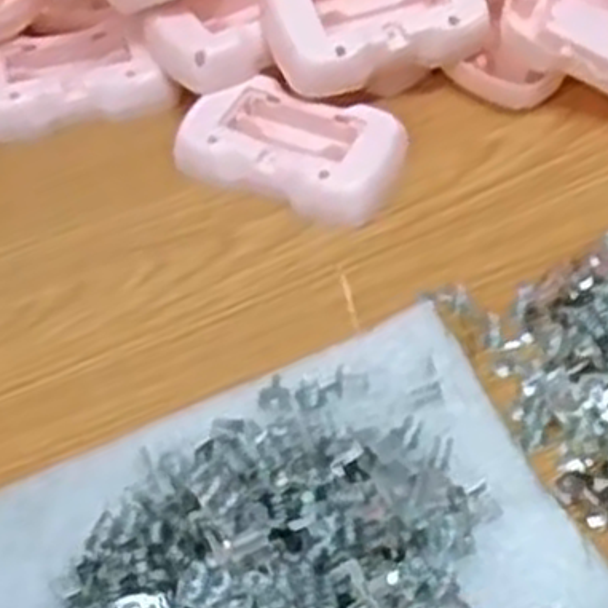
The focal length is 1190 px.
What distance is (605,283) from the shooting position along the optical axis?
0.418 metres

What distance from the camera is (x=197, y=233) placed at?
1.504ft

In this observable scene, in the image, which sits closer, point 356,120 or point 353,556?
point 353,556

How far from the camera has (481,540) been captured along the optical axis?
0.357 metres

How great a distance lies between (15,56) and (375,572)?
0.295 metres

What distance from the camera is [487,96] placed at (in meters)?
0.499

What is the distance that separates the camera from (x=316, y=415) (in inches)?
15.19

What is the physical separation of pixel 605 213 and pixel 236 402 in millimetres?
172

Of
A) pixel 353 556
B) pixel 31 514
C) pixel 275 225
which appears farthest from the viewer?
pixel 275 225

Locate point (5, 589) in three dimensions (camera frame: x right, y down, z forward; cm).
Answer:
(-9.0, 8.7, 35.7)

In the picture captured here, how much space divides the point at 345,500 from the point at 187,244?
5.64 inches

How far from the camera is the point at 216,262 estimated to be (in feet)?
1.467

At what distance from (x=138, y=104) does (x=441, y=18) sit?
5.10 inches

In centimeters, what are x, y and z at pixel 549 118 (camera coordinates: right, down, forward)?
(10.1, -7.6, 49.4)

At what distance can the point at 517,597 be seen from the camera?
0.344 metres

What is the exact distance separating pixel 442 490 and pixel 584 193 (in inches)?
6.47

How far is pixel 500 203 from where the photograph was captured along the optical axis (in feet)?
1.532

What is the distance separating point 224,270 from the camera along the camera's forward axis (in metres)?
0.444

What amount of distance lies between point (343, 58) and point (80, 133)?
0.385 feet

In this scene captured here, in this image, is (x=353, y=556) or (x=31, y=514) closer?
(x=353, y=556)

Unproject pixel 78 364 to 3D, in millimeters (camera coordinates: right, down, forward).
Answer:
(-79, 22, 420)

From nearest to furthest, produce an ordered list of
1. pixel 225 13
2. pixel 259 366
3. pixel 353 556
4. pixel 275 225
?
pixel 353 556 → pixel 259 366 → pixel 275 225 → pixel 225 13

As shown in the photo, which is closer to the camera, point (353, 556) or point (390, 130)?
point (353, 556)
